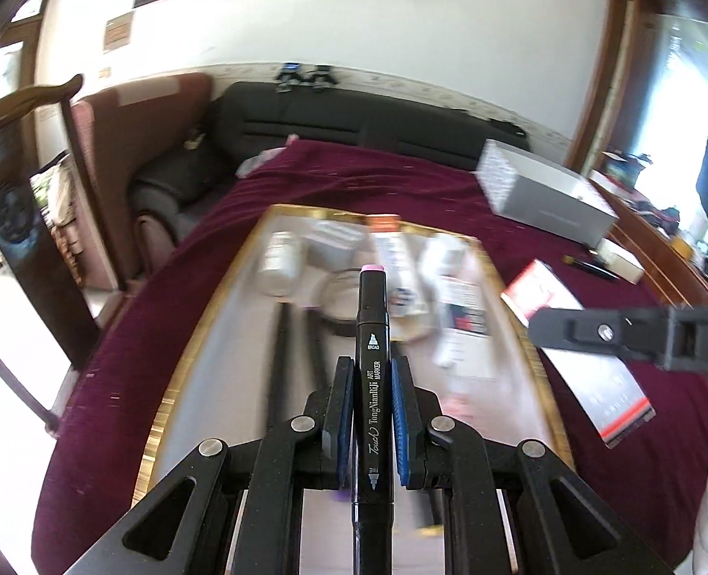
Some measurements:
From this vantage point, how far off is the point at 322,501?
5.3 in
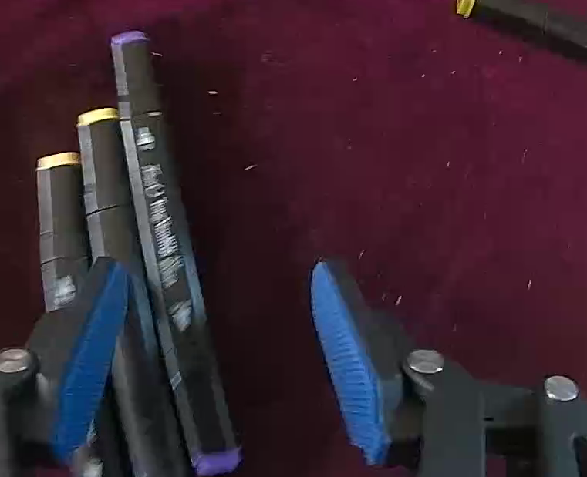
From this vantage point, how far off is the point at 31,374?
2.8 in
